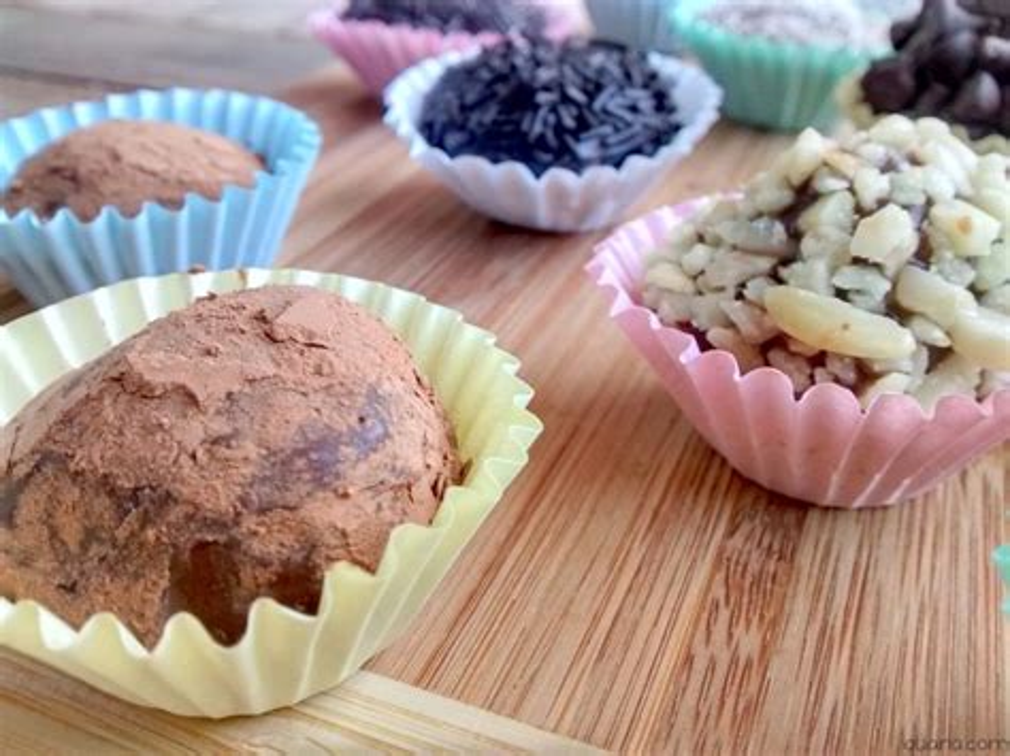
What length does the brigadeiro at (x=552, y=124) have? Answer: Roughly 4.2 centimetres.
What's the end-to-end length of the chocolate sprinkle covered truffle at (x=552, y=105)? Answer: Roughly 3.3 centimetres.
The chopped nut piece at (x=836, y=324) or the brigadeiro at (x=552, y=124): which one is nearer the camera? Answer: The chopped nut piece.
